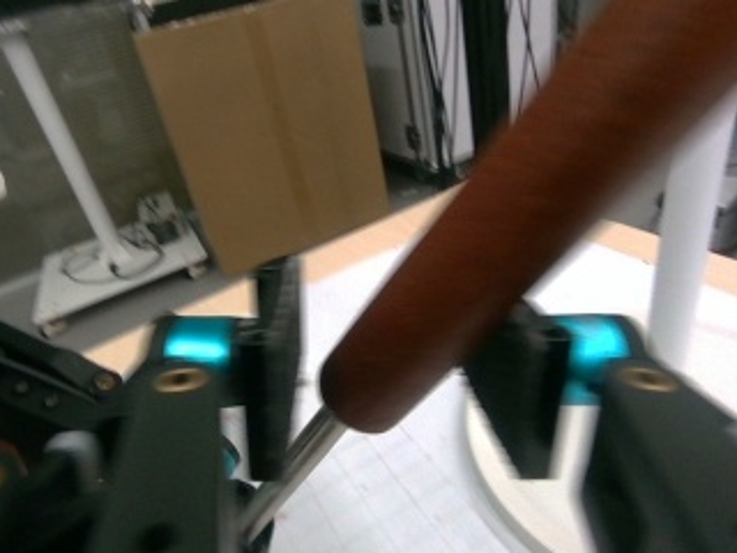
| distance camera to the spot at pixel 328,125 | 184 centimeters |
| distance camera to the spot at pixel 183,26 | 148 centimeters |
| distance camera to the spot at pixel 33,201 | 211 centimeters |
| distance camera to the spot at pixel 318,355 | 42 centimeters |
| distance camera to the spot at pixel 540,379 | 8 centimeters |
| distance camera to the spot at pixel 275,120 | 174 centimeters |
